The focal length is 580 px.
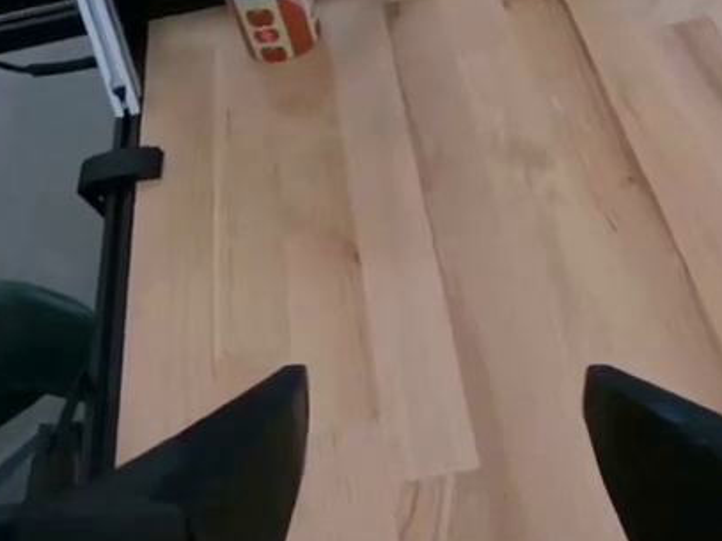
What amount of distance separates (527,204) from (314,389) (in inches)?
6.77

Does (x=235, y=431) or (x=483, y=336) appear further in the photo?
(x=483, y=336)

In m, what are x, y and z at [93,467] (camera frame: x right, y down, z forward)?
(-0.146, 0.108, 0.319)

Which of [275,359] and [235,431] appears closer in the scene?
[235,431]

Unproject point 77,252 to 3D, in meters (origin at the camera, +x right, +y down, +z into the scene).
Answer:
(-0.212, -0.013, 0.446)

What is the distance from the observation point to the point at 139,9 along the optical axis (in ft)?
1.65

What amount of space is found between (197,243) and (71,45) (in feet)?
0.91

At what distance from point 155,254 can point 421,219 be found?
17.6 cm

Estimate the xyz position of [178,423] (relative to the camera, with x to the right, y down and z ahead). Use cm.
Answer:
(-10.2, 8.6, 32.6)

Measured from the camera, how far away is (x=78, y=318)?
392mm

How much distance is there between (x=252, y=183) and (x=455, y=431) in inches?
8.57

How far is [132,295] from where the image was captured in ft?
1.23

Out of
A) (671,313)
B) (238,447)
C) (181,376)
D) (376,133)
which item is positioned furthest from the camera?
(376,133)

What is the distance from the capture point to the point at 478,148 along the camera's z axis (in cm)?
38.4

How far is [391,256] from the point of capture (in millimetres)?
354

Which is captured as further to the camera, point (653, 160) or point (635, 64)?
point (635, 64)

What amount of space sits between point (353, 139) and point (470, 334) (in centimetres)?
16.8

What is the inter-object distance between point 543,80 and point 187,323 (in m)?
0.29

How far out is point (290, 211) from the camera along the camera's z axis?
385 millimetres

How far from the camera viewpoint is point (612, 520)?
261 millimetres

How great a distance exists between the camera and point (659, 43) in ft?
1.32

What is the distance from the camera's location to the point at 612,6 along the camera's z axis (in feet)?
1.40

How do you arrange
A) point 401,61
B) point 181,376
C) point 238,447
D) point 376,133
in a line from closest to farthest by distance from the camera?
point 238,447 < point 181,376 < point 376,133 < point 401,61
